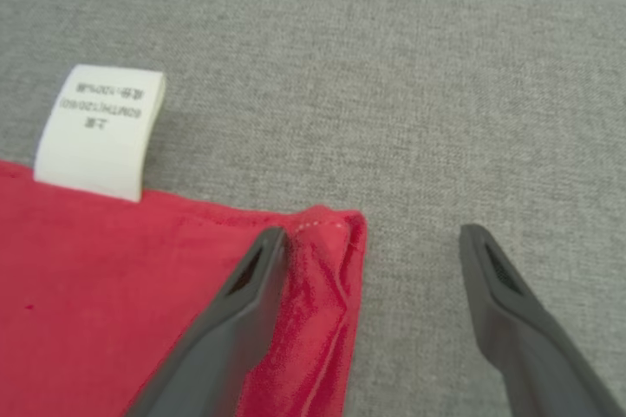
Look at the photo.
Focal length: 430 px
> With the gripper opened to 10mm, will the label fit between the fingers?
No
